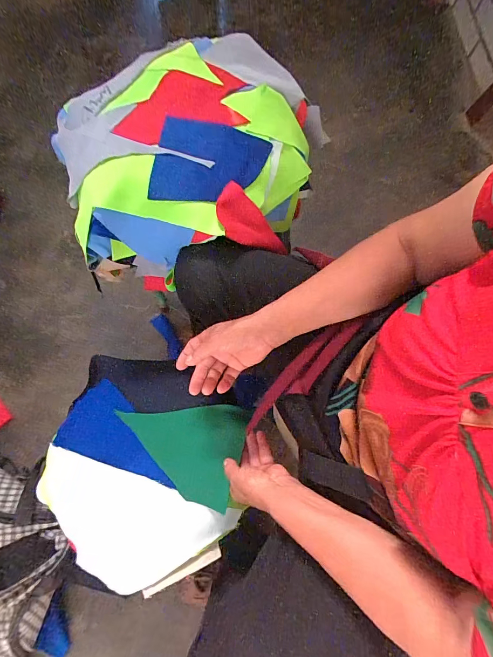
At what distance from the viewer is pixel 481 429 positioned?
21.8 cm

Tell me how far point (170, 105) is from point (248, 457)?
52.1 cm

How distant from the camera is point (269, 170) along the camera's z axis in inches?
18.71

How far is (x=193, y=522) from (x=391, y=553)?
0.304m

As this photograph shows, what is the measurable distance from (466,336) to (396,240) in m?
0.182

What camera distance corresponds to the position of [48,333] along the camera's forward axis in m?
0.950

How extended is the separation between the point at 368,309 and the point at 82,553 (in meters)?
0.568

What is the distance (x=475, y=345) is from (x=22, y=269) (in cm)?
116.9

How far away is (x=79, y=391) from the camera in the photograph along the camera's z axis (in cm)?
90.0

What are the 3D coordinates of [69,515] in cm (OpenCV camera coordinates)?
(-28.6, 30.4, 53.0)

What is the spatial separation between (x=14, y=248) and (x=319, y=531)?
1.122 metres

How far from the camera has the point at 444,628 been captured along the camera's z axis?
26.8 cm

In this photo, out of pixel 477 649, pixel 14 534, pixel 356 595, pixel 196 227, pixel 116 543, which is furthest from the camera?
pixel 14 534

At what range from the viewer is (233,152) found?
1.515 feet

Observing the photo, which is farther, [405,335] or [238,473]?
[238,473]

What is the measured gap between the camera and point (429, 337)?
0.274m

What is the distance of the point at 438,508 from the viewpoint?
0.807ft

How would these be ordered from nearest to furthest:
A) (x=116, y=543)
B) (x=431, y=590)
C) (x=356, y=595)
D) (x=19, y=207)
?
(x=431, y=590), (x=356, y=595), (x=116, y=543), (x=19, y=207)

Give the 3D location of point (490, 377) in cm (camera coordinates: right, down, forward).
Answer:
(16.2, 3.2, 21.7)

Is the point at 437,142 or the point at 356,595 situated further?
the point at 437,142

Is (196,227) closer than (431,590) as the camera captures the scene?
No

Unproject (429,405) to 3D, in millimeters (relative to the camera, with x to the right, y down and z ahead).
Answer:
(146, 61, 260)

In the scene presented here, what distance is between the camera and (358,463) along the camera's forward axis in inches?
14.42
